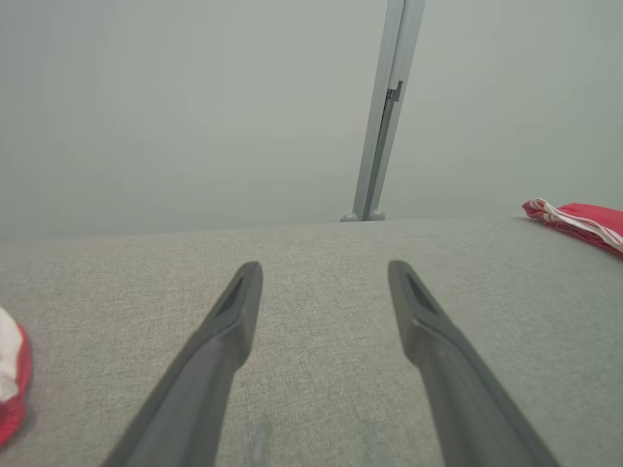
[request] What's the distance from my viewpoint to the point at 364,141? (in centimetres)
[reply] about 61.1 cm
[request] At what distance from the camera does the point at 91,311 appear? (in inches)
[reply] about 7.9 in
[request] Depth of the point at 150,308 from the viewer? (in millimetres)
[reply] about 206 mm
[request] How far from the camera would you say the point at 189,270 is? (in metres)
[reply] about 0.248 m
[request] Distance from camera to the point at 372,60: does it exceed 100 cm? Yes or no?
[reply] no
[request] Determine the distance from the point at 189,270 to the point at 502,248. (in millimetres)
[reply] about 301 mm
